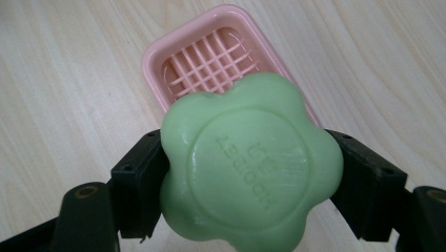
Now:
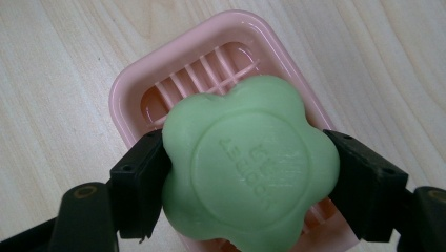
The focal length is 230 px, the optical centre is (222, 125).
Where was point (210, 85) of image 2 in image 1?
[210, 57]
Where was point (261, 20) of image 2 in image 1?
[243, 11]
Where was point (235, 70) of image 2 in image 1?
[227, 47]
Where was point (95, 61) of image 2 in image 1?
[125, 44]
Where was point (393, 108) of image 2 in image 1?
[343, 77]
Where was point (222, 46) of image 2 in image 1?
[218, 30]
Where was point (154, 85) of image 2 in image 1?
[170, 56]
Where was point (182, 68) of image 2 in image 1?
[190, 45]
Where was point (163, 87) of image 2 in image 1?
[176, 58]
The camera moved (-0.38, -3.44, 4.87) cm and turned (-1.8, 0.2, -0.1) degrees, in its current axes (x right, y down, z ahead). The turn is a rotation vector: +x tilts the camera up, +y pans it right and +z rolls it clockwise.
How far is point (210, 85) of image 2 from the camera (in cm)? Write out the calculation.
Same point in image 1: (210, 57)
Lens distortion: small
Without the rotation = (210, 57) rotated by (1.8, -0.2, 0.1) degrees = (209, 49)
Parallax in y = 49 − 85 = -36 px
Pixels from centre = 49 − 125 = -76 px
Depth = (focal length × move down − pixels from centre × move ahead) ÷ parallax = (230 × (-3.44) − (-76) × 4.87) ÷ (-36) = (-791.2 − (-370.12)) ÷ (-36) = -421.08 ÷ (-36) = 11.7 cm
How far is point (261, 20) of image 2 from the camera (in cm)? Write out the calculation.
Same point in image 1: (243, 11)
Lens distortion: small
Without the rotation = (243, 11) rotated by (1.8, -0.2, 0.1) degrees = (243, 2)
Parallax in x = 243 − 261 = -18 px
Pixels from centre = 243 − 222 = 21 px
Depth = (focal length × move right − pixels from centre × move ahead) ÷ parallax = (230 × (-0.38) − 21 × 4.87) ÷ (-18) = (-87.4 − 102.27) ÷ (-18) = -189.67 ÷ (-18) = 10.5 cm
